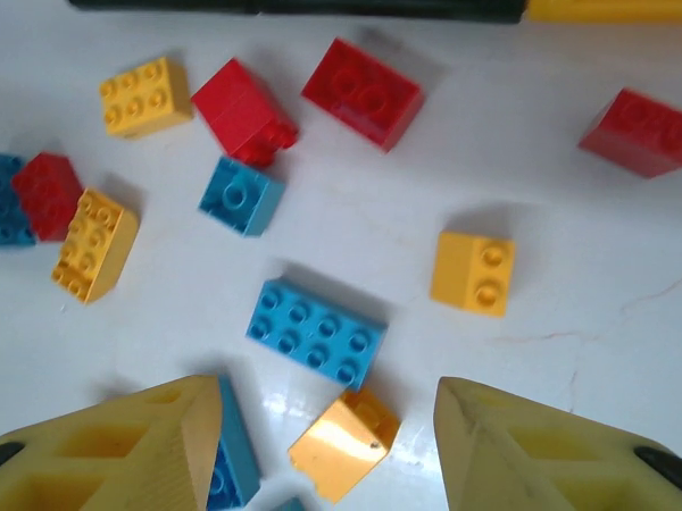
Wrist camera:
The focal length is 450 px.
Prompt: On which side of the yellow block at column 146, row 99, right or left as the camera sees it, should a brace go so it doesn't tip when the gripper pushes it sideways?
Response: left

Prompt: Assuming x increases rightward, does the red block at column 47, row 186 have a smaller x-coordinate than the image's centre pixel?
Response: yes

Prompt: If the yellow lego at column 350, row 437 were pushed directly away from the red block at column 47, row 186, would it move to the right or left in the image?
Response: right

